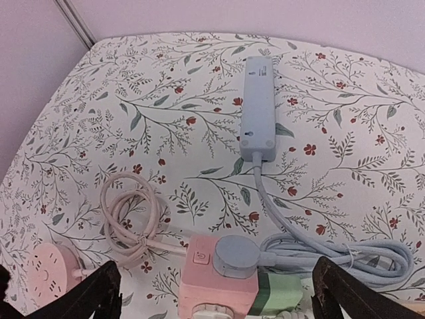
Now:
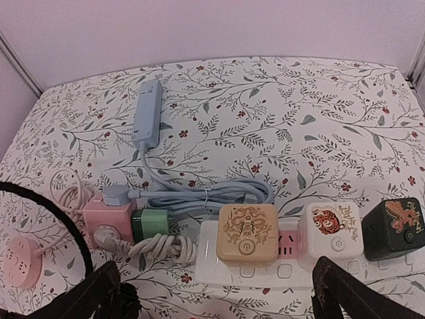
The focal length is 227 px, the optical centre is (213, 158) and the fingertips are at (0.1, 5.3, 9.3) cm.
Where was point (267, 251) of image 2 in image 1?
out of view
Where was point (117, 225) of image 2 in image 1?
[236, 306]
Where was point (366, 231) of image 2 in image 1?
out of view
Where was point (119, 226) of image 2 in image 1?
[238, 306]
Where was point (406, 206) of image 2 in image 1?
out of view
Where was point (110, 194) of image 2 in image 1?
[232, 263]
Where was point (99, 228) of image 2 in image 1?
[207, 309]
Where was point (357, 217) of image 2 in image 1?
out of view
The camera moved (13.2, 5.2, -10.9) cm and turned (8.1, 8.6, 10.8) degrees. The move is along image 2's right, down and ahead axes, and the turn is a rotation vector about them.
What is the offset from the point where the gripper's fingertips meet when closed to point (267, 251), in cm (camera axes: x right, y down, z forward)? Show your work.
Match in image 1: out of view, so can't triangulate
Depth by eye ≈ 18.3 cm
Right of the camera ≈ 4.7 cm
Down from the camera ≈ 8.1 cm
From the fingertips = (right, down, depth) - fingertips = (4.7, 8.1, 18.3) - (0.1, 5.3, 9.3) = (4.6, 2.8, 9.0) cm
Between the fingers? no
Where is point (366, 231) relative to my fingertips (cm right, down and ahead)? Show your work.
Match in image 1: out of view, so can't triangulate
Depth by eye ≈ 20.4 cm
Right of the camera ≈ 17.1 cm
Down from the camera ≈ 8.1 cm
From the fingertips = (right, down, depth) - fingertips = (17.1, 8.1, 20.4) - (0.1, 5.3, 9.3) = (17.0, 2.8, 11.1) cm
Between the fingers? no
